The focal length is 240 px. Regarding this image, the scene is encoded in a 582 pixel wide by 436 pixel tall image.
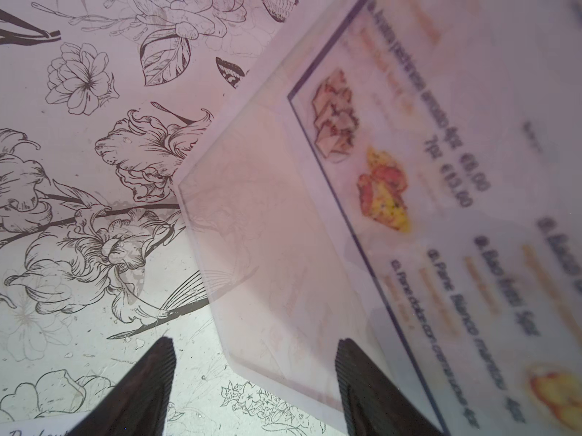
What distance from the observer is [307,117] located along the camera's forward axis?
9.8 cm

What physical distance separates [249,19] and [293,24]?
24.4 cm

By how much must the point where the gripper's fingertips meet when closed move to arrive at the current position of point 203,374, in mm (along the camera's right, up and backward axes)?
(-62, -76, -107)

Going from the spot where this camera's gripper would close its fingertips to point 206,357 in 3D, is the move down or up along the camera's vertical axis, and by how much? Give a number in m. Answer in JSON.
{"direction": "down", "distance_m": 0.064}

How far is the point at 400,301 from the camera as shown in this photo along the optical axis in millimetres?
90

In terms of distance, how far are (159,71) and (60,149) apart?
11.3 centimetres

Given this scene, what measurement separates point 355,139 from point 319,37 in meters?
0.036

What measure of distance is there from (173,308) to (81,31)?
251mm

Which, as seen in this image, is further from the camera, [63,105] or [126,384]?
[63,105]

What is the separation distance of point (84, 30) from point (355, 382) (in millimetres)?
320

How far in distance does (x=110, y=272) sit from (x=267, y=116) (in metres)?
0.175

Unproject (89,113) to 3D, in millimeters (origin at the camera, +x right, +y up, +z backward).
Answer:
(-177, 86, -191)

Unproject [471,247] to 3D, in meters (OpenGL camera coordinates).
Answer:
(0.048, -0.007, -0.073)

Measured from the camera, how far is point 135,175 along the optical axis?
0.200 m

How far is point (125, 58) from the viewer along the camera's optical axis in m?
0.211

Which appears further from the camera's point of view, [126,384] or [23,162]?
[23,162]

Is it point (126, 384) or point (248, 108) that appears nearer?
point (126, 384)

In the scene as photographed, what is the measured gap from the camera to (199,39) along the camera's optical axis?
24.7 centimetres

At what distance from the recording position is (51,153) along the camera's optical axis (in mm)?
174

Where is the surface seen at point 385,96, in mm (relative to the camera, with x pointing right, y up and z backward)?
(28, 34, -78)

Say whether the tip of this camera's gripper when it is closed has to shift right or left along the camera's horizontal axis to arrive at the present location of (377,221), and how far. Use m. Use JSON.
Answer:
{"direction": "right", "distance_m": 0.042}

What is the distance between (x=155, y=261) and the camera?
0.649 ft

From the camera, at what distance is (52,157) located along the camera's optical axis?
0.174 m

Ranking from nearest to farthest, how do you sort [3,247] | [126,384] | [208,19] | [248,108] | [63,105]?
1. [126,384]
2. [248,108]
3. [3,247]
4. [63,105]
5. [208,19]

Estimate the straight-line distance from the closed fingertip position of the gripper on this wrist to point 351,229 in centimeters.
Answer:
5.7

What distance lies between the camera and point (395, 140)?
0.079 meters

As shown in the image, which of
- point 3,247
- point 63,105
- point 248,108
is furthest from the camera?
point 63,105
